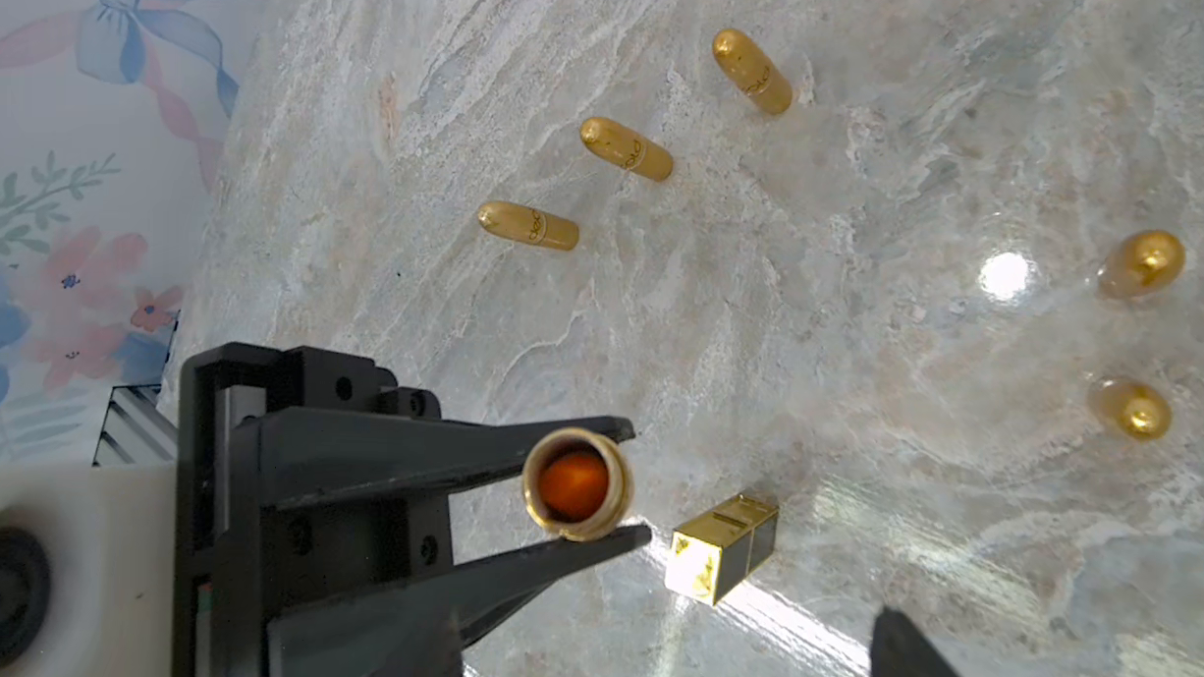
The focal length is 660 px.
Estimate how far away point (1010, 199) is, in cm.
30.0
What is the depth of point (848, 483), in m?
0.319
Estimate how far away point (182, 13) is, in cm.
58.7
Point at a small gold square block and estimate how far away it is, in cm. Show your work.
Position in the image: (726, 542)
Edge pixels: (696, 518), (746, 576)
Span in the image = sqrt((746 - 696)^2 + (576 - 518)^2) = 77 px
Actual span ≈ 3.2 cm
Distance = focal length * actual span / span in the image = 660 * 3.2 / 77 = 27.4 cm
